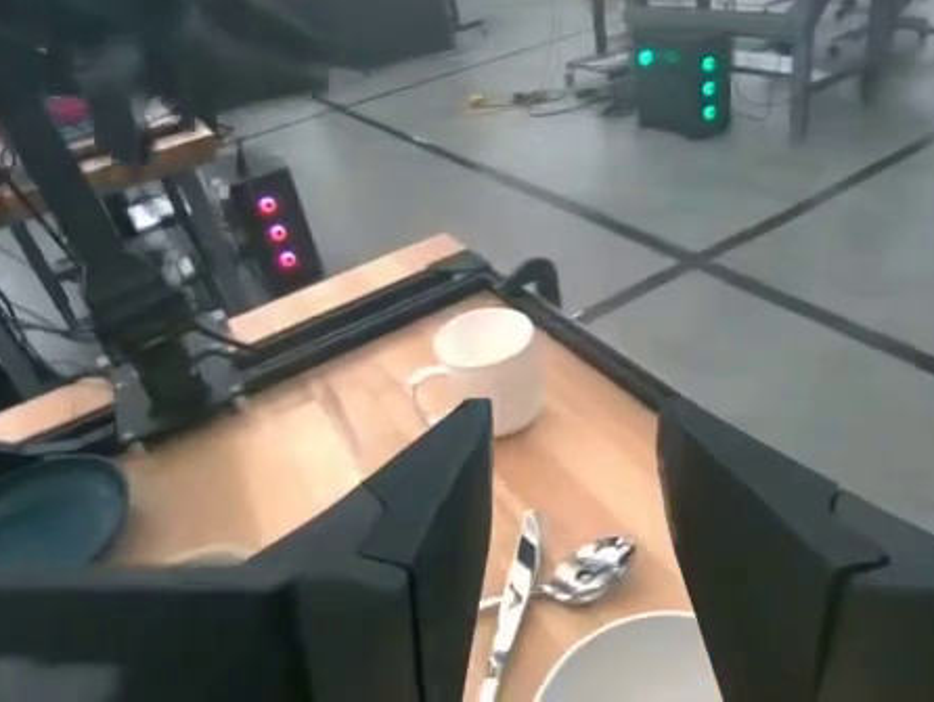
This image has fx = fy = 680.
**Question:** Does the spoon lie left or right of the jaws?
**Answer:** right

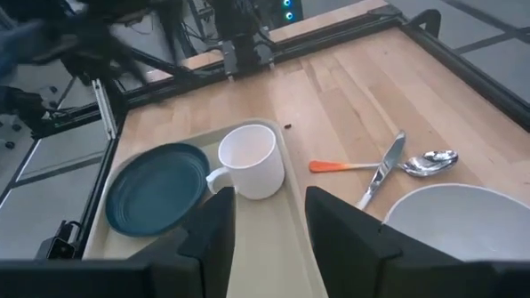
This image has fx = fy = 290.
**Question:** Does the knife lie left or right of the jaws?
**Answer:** right

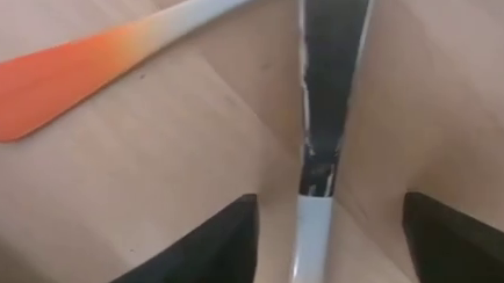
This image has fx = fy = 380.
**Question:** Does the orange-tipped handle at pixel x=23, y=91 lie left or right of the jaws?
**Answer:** left

